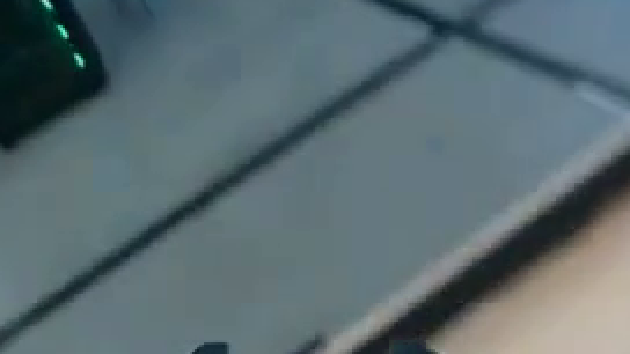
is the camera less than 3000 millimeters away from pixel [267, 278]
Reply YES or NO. YES.
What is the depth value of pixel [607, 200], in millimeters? 524 millimeters.
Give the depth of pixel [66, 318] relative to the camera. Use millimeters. 1902 millimeters.
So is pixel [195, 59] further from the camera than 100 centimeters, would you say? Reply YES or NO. YES.
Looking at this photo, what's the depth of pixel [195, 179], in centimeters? 218.2 centimeters.
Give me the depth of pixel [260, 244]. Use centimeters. 189.0 centimeters.
